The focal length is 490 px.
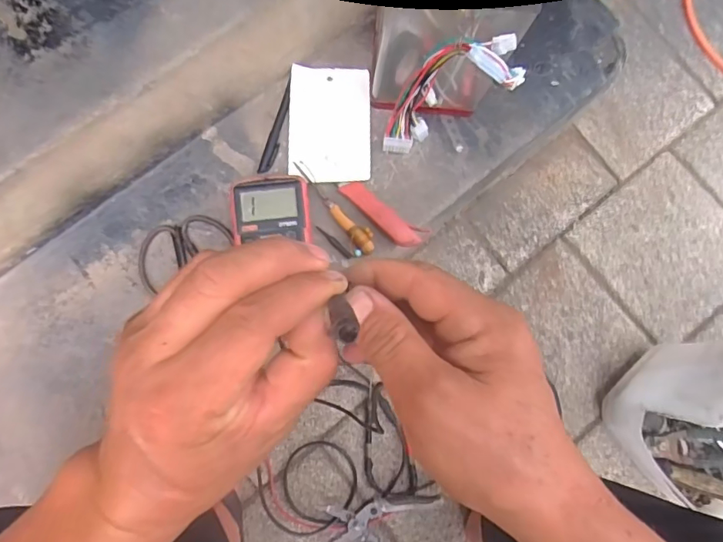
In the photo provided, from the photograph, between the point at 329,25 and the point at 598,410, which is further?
the point at 598,410

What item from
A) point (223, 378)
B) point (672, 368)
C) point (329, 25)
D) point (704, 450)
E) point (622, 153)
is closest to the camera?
point (223, 378)

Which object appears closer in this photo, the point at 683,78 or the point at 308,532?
the point at 308,532

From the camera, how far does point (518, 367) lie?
219 millimetres

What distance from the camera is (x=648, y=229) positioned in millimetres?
805

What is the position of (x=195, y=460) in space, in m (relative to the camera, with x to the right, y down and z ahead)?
(-0.069, 0.079, 0.204)

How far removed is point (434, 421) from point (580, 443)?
654 mm

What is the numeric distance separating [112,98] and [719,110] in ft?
3.06

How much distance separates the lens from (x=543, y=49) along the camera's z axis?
64.1 centimetres

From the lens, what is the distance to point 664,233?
2.643 ft

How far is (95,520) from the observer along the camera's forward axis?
0.22 metres

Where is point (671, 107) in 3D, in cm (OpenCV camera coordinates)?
(52.5, -27.7, 83.4)

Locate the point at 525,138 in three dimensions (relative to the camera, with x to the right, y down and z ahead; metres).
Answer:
(0.210, -0.170, 0.631)

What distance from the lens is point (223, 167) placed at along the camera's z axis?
59.7cm

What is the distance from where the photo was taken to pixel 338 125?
24.03 inches

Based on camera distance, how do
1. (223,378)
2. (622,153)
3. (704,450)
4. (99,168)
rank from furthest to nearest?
(622,153)
(704,450)
(99,168)
(223,378)

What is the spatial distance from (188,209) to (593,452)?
2.223ft

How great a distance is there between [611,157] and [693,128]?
0.509 feet

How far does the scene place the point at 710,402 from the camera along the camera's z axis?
56.7 centimetres

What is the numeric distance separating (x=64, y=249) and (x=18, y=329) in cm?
9.9

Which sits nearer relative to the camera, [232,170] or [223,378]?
[223,378]

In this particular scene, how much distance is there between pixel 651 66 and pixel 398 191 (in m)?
0.56

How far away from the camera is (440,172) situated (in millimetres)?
619
